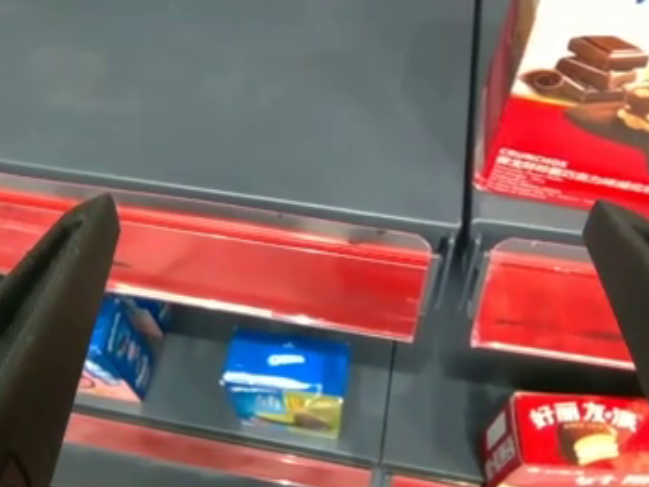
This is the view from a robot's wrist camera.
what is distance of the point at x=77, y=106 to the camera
~0.244 m
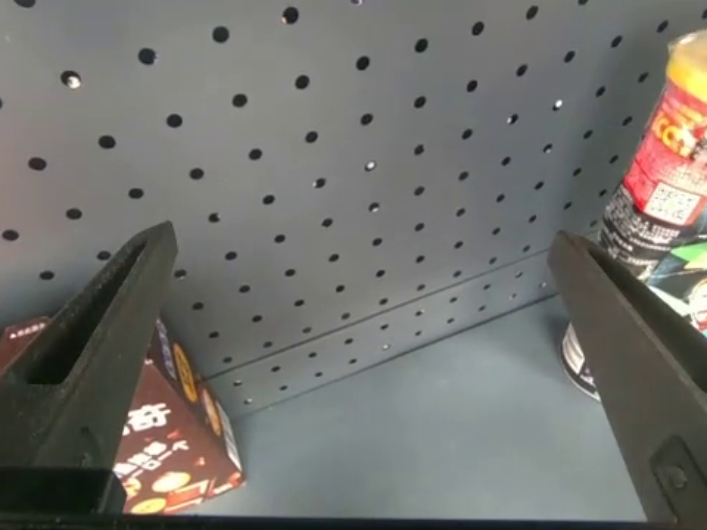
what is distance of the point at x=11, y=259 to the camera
~0.180 m
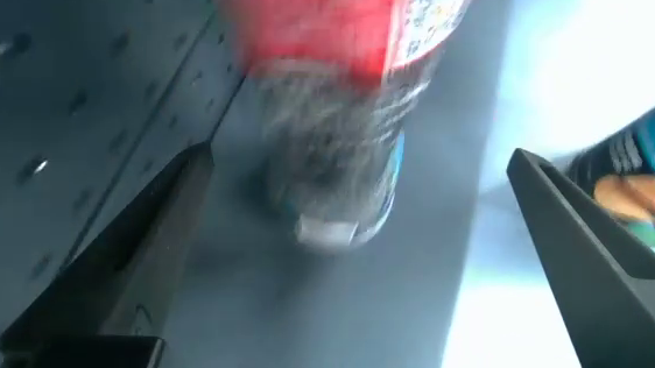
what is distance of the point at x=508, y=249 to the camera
~0.198 m
